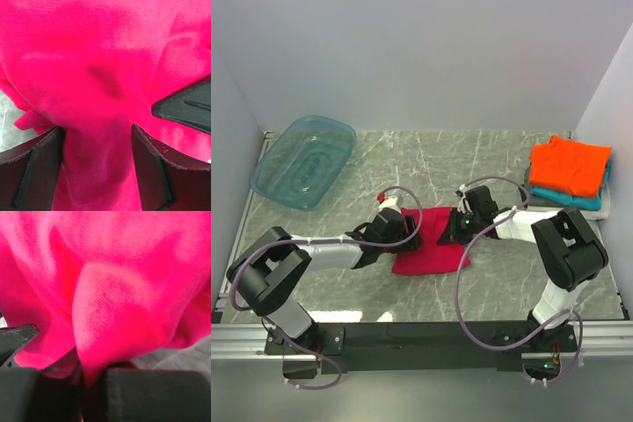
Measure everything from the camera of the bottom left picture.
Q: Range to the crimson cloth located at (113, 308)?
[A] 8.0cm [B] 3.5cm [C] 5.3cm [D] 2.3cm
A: A
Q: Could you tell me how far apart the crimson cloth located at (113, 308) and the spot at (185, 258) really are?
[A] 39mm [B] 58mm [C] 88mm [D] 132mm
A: A
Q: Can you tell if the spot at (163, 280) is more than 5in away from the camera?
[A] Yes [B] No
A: B
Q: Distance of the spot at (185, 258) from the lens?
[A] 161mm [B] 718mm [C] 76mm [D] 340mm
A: C
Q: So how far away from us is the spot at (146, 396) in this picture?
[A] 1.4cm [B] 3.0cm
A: B
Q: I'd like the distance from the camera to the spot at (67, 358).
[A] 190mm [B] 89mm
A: B
